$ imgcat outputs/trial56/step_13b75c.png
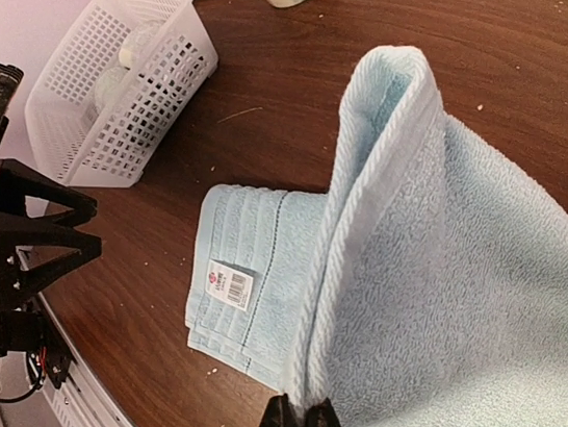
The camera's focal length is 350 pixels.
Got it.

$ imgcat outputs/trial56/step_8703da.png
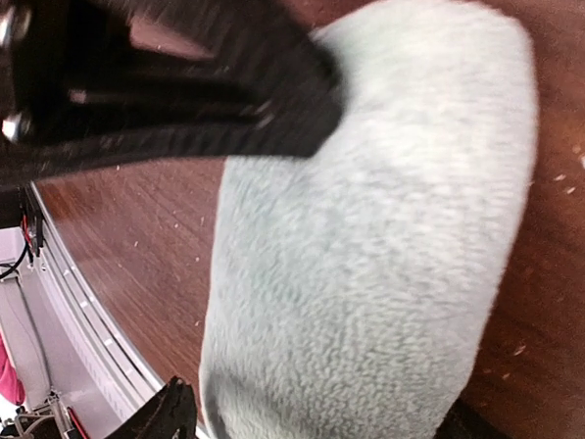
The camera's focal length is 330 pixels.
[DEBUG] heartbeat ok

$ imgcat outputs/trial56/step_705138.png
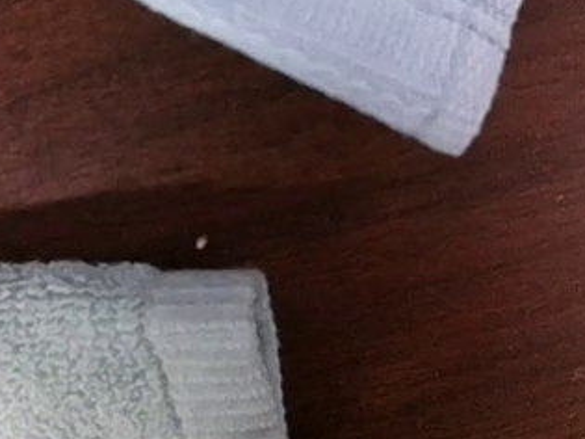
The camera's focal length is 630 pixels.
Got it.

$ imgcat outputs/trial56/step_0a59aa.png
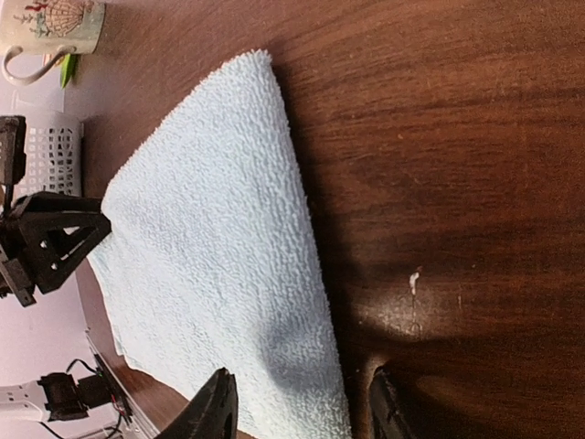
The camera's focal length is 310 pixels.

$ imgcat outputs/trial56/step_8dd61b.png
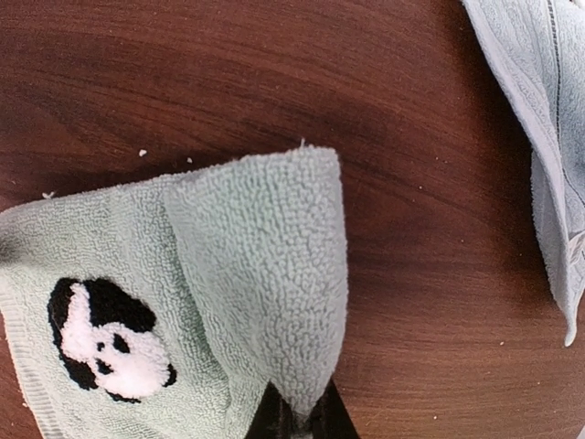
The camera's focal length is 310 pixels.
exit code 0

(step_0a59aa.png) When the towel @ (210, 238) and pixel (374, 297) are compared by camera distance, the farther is the towel @ (210, 238).
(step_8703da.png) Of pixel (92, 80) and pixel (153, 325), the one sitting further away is pixel (153, 325).
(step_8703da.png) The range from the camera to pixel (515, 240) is 7.2 cm.
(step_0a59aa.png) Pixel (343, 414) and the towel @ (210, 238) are 8.3 cm apart.
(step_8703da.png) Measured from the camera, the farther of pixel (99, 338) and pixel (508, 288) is pixel (99, 338).
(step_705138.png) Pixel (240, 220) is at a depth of 9.2 cm.
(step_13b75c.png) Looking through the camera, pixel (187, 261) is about 33.3 cm away.
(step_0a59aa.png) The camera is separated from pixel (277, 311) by 9.8 cm.
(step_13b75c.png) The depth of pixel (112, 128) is 31.8 cm.
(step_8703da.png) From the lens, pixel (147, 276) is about 17.9 cm away.
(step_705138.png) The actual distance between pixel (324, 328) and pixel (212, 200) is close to 2.6 cm.
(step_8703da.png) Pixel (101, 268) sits 22.5 cm from the camera.
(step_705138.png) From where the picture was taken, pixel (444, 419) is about 9.9 cm away.
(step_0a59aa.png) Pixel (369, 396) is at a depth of 7.3 cm.
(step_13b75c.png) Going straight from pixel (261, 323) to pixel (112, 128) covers 23.5 cm.
